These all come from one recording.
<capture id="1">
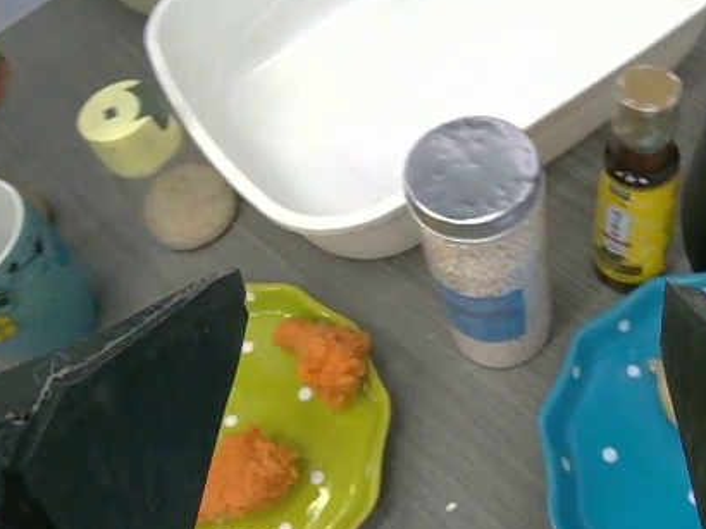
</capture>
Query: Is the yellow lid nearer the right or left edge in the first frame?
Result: left
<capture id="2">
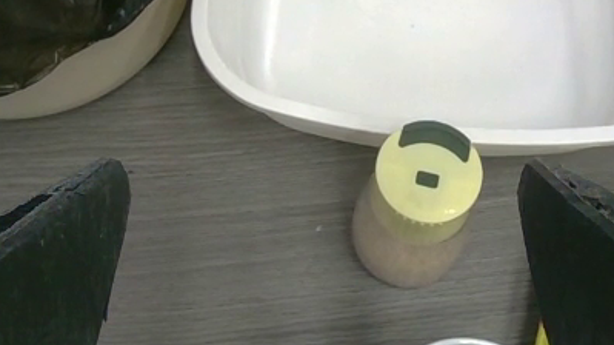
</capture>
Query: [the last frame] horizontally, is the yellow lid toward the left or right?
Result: right
